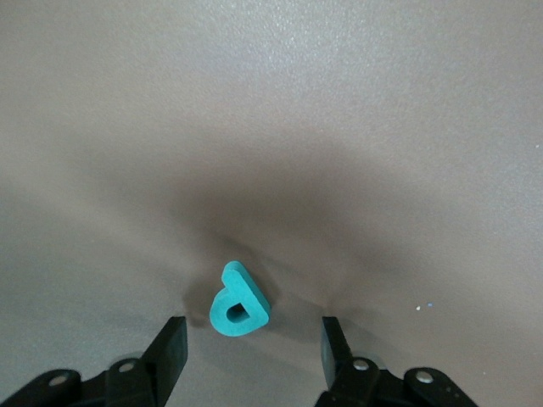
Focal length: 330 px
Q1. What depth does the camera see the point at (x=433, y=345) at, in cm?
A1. The point at (x=433, y=345) sits about 15.7 cm away.

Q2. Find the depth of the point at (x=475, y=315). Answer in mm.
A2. That's 152 mm.

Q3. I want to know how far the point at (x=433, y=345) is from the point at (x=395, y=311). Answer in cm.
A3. Somewhere around 2.8 cm.

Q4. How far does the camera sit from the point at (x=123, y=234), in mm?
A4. It's 144 mm away.

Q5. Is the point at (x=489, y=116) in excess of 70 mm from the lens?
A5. Yep

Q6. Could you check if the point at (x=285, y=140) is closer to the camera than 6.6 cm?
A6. Nope

